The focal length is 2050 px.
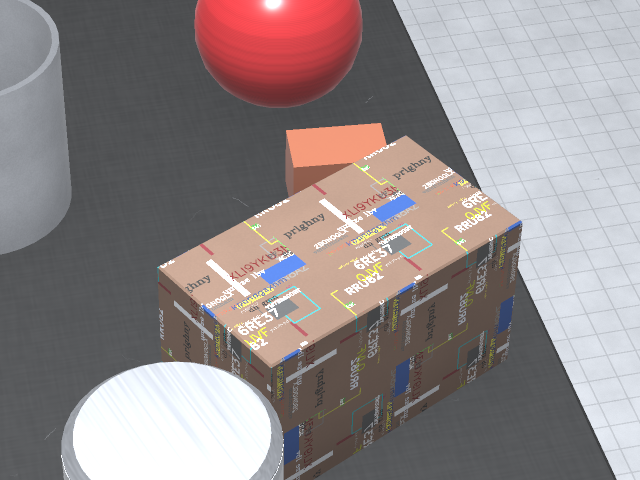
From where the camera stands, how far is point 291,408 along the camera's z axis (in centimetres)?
77.2

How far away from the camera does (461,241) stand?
2.625ft

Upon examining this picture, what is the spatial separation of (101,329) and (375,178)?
0.456 feet

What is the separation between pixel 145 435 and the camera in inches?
26.76

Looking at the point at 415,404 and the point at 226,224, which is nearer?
the point at 415,404

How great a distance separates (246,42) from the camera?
93.8 centimetres

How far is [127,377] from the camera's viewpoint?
2.294 ft

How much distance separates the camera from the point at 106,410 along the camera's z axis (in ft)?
2.257

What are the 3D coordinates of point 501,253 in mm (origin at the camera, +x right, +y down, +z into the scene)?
(72, 5, 813)

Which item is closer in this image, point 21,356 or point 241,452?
point 241,452

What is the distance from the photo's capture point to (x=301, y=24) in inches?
36.85

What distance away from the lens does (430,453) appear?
0.823 m

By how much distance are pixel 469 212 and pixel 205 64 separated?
20.5 cm

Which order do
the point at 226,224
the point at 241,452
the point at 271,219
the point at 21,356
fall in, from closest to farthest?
the point at 241,452
the point at 271,219
the point at 21,356
the point at 226,224

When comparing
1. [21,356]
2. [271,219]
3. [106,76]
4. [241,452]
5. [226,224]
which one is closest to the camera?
[241,452]

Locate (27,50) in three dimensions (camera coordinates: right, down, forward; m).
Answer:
(-0.131, -0.085, 0.916)

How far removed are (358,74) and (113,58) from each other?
0.122m

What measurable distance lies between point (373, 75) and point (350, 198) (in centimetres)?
20.0

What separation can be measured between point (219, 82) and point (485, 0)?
147.5 cm

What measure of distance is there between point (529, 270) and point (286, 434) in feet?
4.277

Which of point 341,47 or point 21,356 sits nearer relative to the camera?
point 21,356

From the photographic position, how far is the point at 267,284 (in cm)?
78.0

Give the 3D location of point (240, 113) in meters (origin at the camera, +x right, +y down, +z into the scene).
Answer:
(-0.038, -0.061, 0.983)
